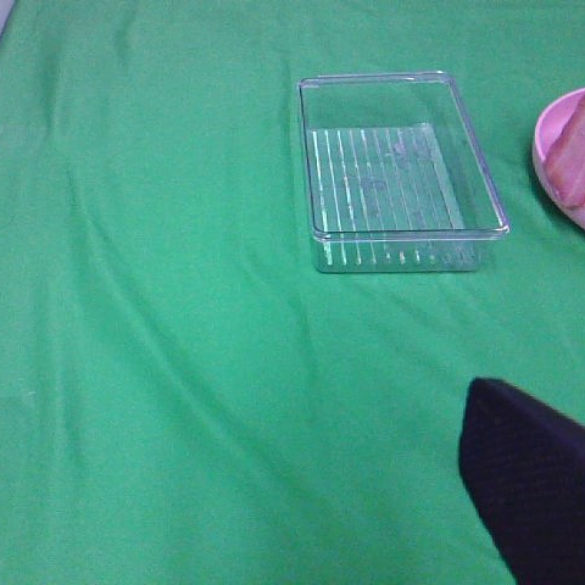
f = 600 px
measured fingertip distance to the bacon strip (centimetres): 41.0
